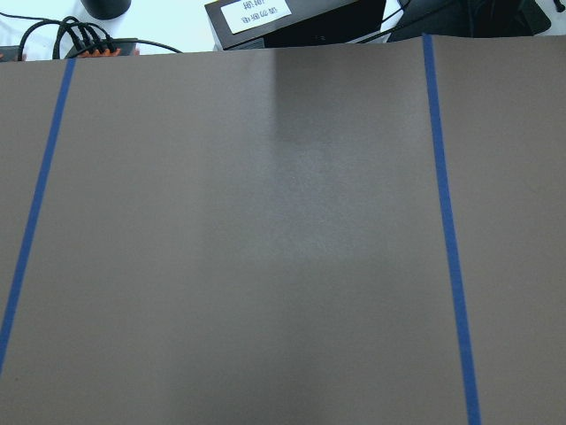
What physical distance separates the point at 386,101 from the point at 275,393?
30.1cm

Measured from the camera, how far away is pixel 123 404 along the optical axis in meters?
0.34

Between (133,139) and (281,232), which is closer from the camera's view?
(281,232)

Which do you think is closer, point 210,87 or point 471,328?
point 471,328

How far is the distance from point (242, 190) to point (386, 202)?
138mm

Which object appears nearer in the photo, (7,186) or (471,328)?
(471,328)

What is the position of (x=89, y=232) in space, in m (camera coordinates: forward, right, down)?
(0.393, -0.187, 0.021)

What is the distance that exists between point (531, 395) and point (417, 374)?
89 mm

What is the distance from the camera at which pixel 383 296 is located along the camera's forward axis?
0.36 meters

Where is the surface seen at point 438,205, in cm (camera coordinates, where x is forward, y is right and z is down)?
(38.2, 14.5, -0.5)

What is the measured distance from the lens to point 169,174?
0.41 m

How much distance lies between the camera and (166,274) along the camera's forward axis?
0.37 m

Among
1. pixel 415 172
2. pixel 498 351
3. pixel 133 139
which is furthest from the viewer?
pixel 133 139

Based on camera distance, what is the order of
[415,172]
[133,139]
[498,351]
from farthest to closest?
[133,139], [415,172], [498,351]

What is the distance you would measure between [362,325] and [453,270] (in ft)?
0.31

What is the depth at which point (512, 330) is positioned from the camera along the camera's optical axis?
34.0 cm

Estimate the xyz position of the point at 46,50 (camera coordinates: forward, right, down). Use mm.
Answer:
(608, -354, -241)

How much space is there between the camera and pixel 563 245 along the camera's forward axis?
0.36 metres

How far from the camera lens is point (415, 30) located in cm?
53.6

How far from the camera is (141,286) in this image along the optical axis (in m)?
0.37

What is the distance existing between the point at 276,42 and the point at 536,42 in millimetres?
298

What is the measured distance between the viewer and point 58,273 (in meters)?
0.38

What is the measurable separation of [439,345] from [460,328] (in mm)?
23
